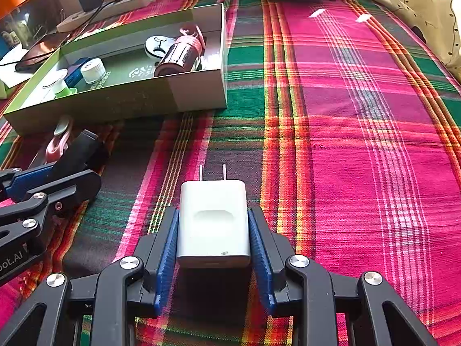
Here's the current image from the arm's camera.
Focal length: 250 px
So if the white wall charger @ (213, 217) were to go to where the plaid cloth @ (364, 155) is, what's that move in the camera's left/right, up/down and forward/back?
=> 0.097 m to the right / 0.027 m up / 0.027 m forward.
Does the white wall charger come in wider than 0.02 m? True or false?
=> True.
